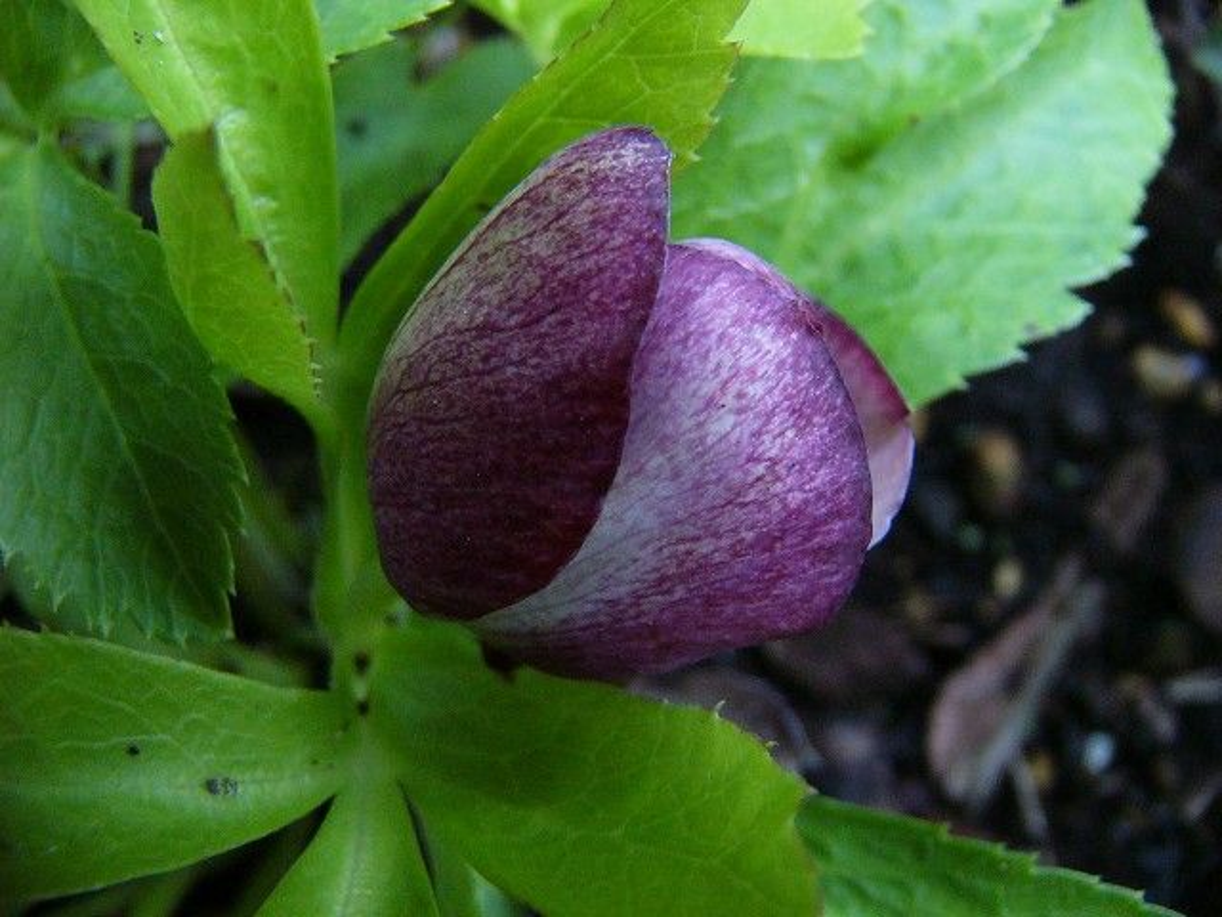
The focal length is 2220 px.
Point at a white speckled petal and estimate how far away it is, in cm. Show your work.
Pixel: (713, 490)
Edges: (625, 673), (804, 298)
Span in pixels = √((804 - 625)² + (673 - 298)²) = 416 px
True span ≈ 2.9 cm
Depth = focal length × true span / span in pixels = 2220 × 2.9 / 416 = 15.5 cm
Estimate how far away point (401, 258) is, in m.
0.179
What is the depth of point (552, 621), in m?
0.164
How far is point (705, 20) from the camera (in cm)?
16.1
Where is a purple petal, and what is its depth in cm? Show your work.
Pixel: (518, 381)
Edges: (422, 610), (621, 128)
Span in pixels = √((621 - 422)² + (610 - 128)²) = 521 px
True span ≈ 3.6 cm
Depth = focal length × true span / span in pixels = 2220 × 3.6 / 521 = 15.3 cm
